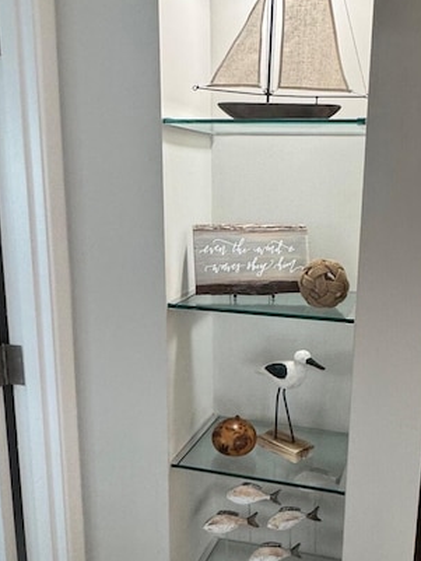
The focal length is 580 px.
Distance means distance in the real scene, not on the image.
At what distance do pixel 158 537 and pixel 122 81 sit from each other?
3.81 feet

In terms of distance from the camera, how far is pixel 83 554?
1627 mm

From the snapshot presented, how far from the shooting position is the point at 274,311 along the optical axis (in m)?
1.40

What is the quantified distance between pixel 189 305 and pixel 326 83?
0.62 m

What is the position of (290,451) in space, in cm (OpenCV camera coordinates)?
(22, 46, 153)

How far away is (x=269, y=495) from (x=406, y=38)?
1.20 metres

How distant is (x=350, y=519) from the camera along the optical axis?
4.42 feet

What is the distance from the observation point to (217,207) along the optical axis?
1.69 meters

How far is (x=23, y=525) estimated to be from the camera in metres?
1.65

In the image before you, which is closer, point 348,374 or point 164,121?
point 164,121

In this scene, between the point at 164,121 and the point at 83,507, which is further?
the point at 83,507

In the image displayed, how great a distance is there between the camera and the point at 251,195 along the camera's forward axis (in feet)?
5.41

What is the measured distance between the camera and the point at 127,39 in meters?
1.36

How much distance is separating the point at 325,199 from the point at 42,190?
71 centimetres

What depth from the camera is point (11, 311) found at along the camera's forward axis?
1479mm

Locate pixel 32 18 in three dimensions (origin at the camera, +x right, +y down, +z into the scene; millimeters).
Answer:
(-381, -566, 1339)

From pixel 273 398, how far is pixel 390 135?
0.87 meters

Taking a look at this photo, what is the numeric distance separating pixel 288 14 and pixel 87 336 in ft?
3.02

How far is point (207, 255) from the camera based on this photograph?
1.47m

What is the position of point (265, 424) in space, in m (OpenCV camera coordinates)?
(0.17, 0.44, 1.73)
